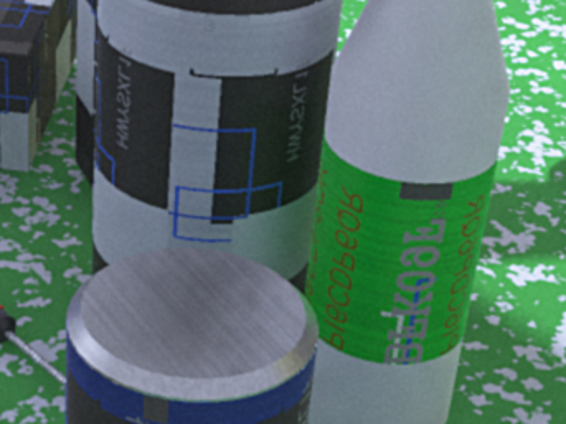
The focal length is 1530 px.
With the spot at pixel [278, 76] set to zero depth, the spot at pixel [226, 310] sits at -0.09 m.
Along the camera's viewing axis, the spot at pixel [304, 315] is 0.45 m out.
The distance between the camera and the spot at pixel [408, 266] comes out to 0.53 m.
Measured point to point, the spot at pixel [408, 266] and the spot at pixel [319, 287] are 0.04 m apart.
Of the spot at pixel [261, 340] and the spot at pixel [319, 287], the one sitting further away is the spot at pixel [319, 287].
